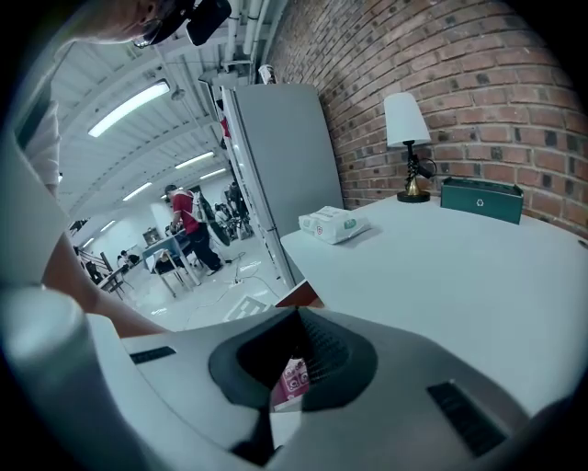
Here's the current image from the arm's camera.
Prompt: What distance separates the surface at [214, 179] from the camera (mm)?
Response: 3980 millimeters

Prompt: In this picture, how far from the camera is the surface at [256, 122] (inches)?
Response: 23.9 inches

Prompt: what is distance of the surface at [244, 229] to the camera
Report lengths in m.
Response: 3.330 meters

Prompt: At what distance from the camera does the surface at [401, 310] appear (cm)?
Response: 12.9 centimeters

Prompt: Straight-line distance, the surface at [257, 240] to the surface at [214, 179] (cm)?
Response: 289.3 centimeters

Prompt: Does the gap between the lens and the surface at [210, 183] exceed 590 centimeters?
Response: no

